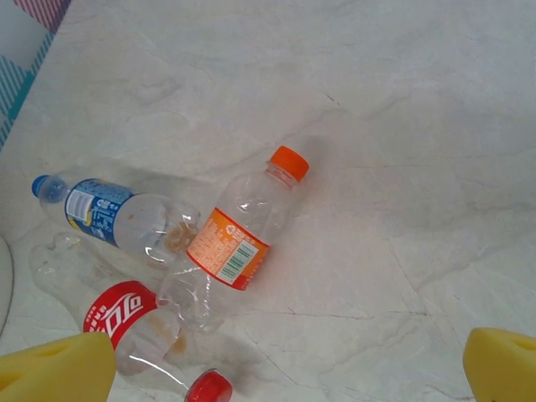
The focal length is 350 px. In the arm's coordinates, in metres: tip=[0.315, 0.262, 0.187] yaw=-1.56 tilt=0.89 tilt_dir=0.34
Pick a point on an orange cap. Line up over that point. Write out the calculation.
Orange cap: at (289, 163)
Going straight down, the gripper lands at: (381, 350)
Offset right in the image ≈ -0.048 m
Offset up in the image ≈ 0.136 m
Image right, in the arm's axes = (cos(yaw), sin(yaw)) = (cos(-1.56), sin(-1.56)) = (0.011, -1.000)
Image up, in the arm's axes = (-sin(yaw), cos(yaw)) = (1.000, 0.011)
Move = offset right × image right + offset up × image up = -0.048 × (0.011, -1.000) + 0.136 × (1.000, 0.011) = (0.135, 0.049) m
New position = tip + move = (0.315, 0.262) + (0.135, 0.049) = (0.450, 0.311) m
Distance to move = √(0.135² + 0.049²) = 0.144 m
Lined up already (within 0.02 m)? 0.144 ≥ 0.02, so no
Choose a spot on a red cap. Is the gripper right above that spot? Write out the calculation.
Red cap: at (208, 396)
Going straight down, the gripper lands at: (381, 350)
Offset right in the image ≈ -0.111 m
Offset up in the image ≈ -0.028 m
Image right, in the arm's axes = (cos(yaw), sin(yaw)) = (cos(-1.56), sin(-1.56)) = (0.011, -1.000)
Image up, in the arm's axes = (-sin(yaw), cos(yaw)) = (1.000, 0.011)
Move = offset right × image right + offset up × image up = -0.111 × (0.011, -1.000) + (-0.028) × (1.000, 0.011) = (-0.029, 0.111) m
New position = tip + move = (0.315, 0.262) + (-0.029, 0.111) = (0.286, 0.373) m
Distance to move = √((-0.029)² + 0.111²) = 0.115 m
Lined up (within 0.02 m)? 0.115 ≥ 0.02, so no
